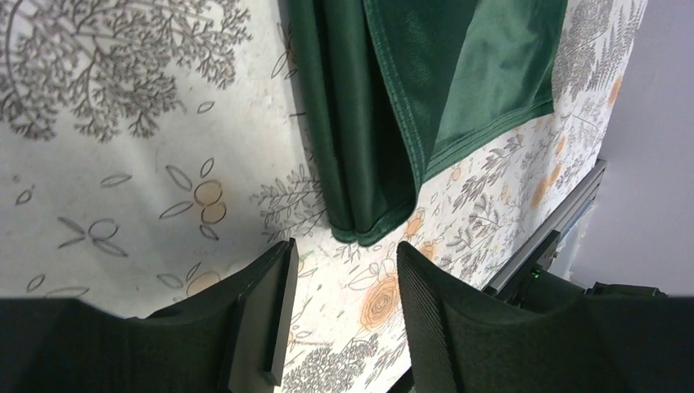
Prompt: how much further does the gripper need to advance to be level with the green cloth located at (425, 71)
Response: Approximately 5.2 cm.

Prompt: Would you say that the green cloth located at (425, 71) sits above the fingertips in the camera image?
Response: Yes.

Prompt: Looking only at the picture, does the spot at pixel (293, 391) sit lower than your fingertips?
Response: Yes.

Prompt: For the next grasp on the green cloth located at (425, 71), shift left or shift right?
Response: Right.

